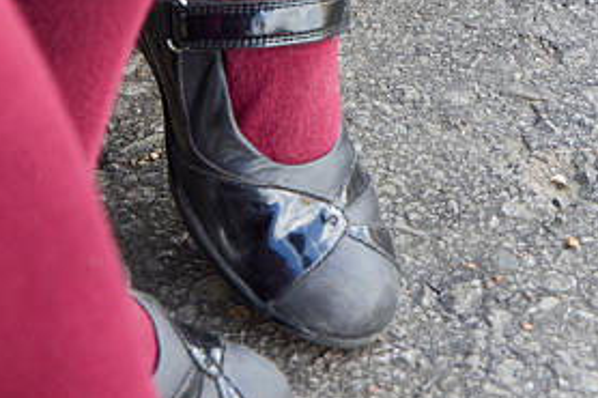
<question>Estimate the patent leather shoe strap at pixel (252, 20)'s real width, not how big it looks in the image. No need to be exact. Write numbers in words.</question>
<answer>two centimetres</answer>
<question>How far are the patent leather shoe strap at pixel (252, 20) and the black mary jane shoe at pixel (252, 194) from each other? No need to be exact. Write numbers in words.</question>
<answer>seven centimetres</answer>
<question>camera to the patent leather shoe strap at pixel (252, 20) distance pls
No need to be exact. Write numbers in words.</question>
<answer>ninety centimetres</answer>
